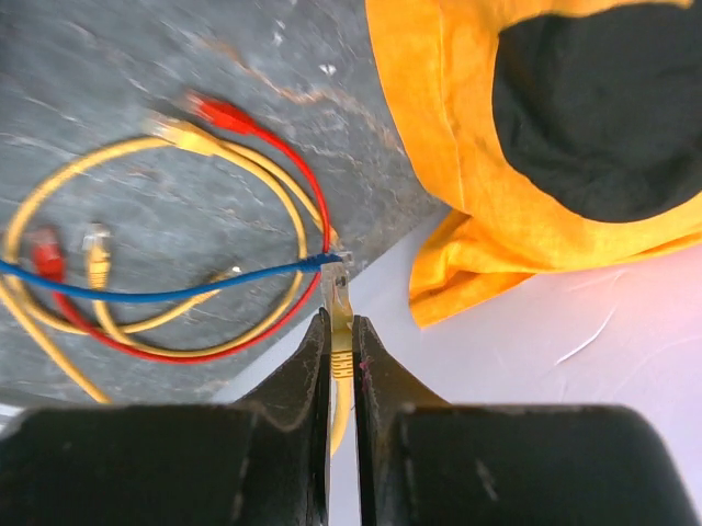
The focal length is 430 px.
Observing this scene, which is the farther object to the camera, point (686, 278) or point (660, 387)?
point (686, 278)

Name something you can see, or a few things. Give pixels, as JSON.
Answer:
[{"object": "yellow cable", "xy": [341, 368]}]

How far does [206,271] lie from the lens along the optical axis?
326mm

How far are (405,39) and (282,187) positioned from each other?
125mm

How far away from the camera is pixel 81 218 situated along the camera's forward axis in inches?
10.07

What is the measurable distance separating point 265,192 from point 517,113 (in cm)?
17.5

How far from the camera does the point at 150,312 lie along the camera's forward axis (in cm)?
32.5

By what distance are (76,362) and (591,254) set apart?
0.399m

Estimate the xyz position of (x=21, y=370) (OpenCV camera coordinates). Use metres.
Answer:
(-0.234, 0.076, 0.303)

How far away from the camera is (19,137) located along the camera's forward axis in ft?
0.706

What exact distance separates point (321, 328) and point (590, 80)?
0.194m

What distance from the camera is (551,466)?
0.031m

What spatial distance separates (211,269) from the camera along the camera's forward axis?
1.072 feet

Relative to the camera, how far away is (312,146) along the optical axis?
0.988ft

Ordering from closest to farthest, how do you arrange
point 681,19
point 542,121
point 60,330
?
point 681,19
point 542,121
point 60,330

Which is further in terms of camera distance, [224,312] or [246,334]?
[246,334]

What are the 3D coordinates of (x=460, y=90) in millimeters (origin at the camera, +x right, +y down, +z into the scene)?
(72, -113, 277)

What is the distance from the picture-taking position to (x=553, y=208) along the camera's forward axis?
12.11 inches
